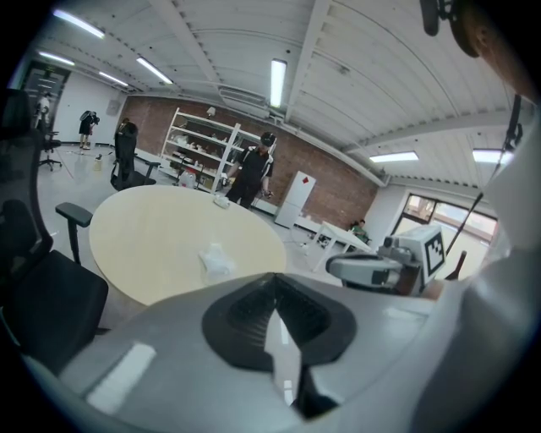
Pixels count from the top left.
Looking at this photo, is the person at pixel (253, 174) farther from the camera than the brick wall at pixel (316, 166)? No.
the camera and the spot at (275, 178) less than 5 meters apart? Yes.
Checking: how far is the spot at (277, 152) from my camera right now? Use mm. Around 3180 millimeters.
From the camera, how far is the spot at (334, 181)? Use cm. I'd say 342.1 centimeters.
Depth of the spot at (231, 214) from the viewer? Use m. Around 0.781 meters.
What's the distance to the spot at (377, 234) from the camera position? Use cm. Looks like 300.8 centimeters.
